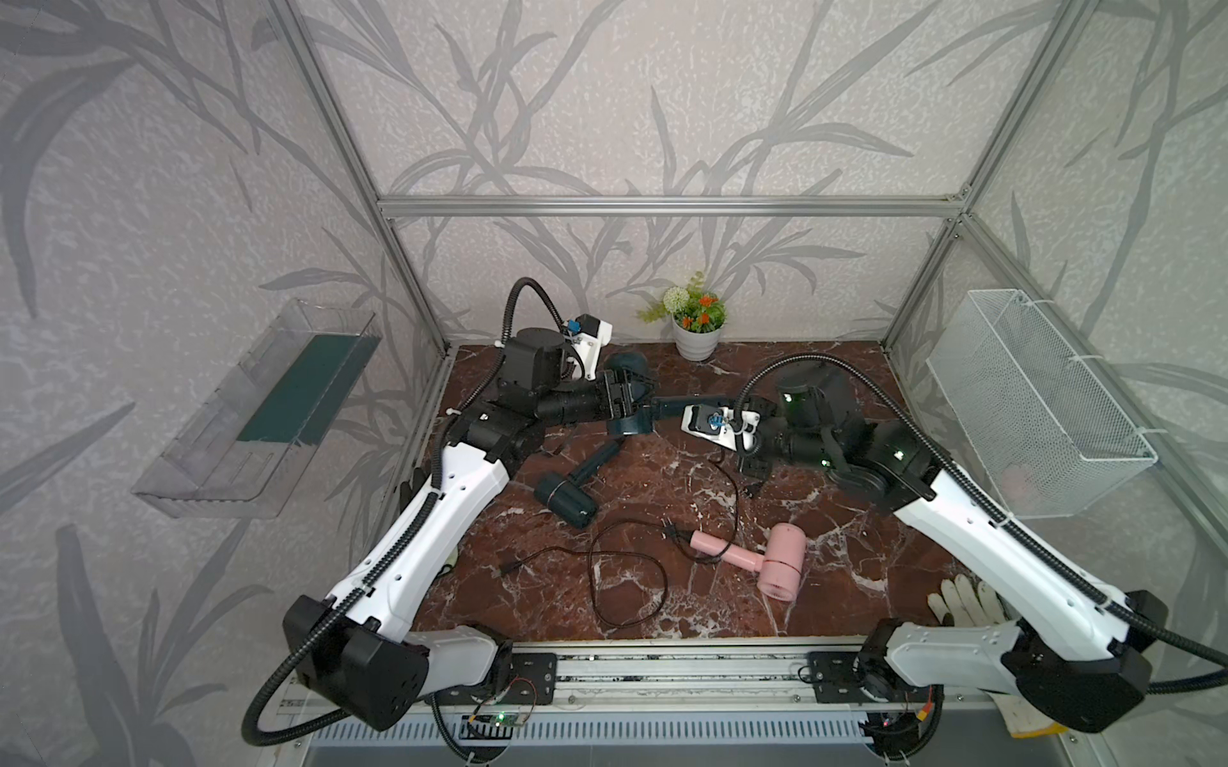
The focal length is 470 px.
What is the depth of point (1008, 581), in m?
0.418
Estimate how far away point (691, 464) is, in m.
1.008
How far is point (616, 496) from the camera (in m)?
0.957
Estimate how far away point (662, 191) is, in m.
0.963
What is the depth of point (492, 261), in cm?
108.2
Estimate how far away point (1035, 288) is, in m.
0.807
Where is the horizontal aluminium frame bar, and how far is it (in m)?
(609, 206), 0.983 m
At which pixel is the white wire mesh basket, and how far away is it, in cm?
(1042, 449), 78.1 cm
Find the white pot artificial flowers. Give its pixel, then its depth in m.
(698, 317), 1.070 m
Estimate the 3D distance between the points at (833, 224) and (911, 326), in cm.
36.6
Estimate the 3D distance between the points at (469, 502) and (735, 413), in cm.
29.3
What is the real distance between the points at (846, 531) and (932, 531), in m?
0.501
